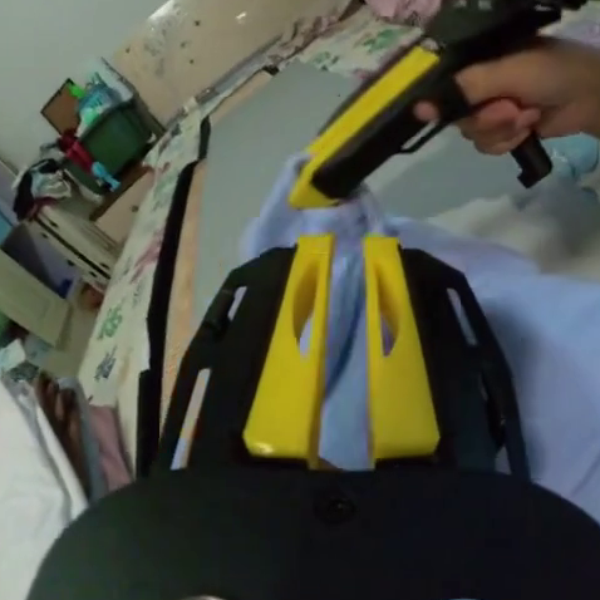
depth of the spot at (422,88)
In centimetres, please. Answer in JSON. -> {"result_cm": 13.6}
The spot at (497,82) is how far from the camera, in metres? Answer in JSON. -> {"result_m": 0.130}
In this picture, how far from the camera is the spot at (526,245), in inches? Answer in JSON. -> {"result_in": 10.7}
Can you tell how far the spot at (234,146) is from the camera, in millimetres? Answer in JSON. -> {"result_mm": 992}
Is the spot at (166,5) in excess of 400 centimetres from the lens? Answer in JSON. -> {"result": false}
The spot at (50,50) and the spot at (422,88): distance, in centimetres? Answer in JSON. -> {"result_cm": 273.6}
